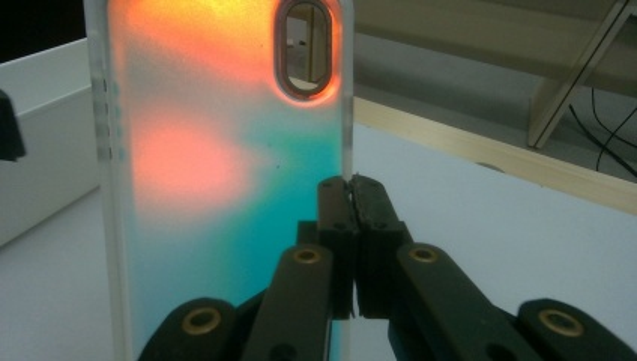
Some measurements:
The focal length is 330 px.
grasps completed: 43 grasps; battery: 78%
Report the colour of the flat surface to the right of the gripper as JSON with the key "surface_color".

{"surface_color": "white"}

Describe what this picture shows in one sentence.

A black robot gripper is in front of an upright, translucent phone case with orange, pink and teal colouring, above a pale surface.

Does the case at (x=209, y=187) lie farther from the camera than the surface at (x=531, y=24)? Answer in JSON.

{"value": false}

which of the surface at (x=274, y=18) and the point at (x=45, y=142) does the camera see from farther away
Answer in JSON.

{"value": "point at (x=45, y=142)"}

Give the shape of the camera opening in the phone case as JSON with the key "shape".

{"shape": "elongated oval"}

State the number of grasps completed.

43 grasps

